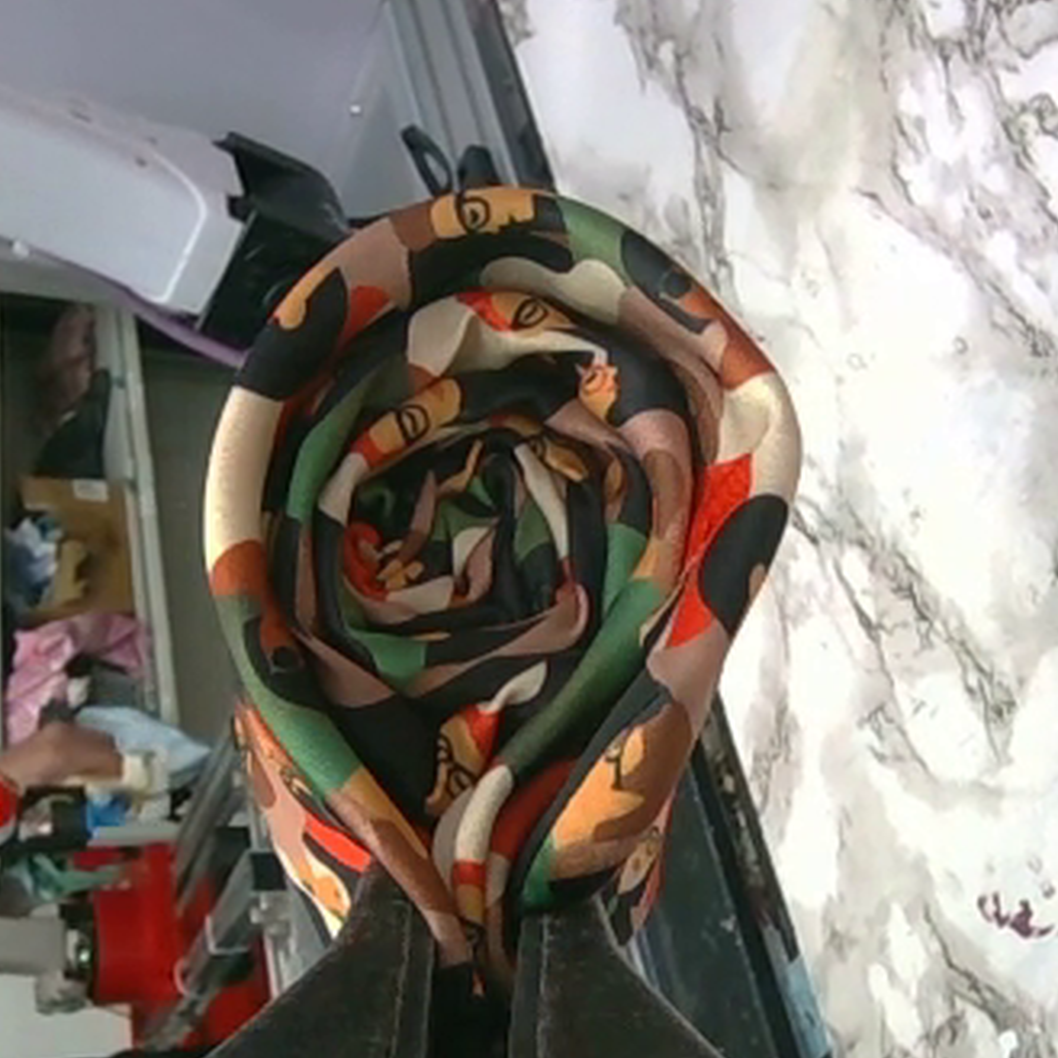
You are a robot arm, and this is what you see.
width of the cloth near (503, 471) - 5 centimeters.
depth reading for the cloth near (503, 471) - 14 centimeters.
